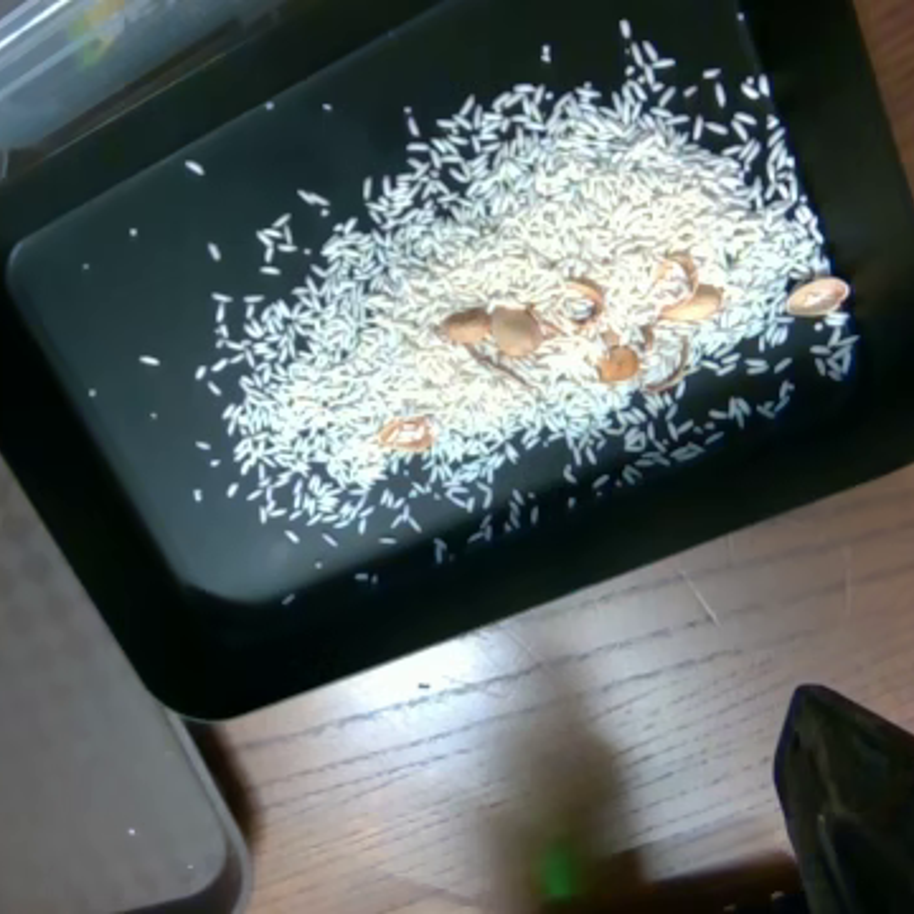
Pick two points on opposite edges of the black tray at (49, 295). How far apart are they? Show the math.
Actual span: about 27.0 cm
Edges: (8, 462), (888, 132)
Span in pixels = sqrt((888 - 8)^2 + (462 - 132)^2) = 940 px
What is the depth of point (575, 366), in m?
0.269
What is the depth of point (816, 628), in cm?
29.6
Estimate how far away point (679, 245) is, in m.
0.254
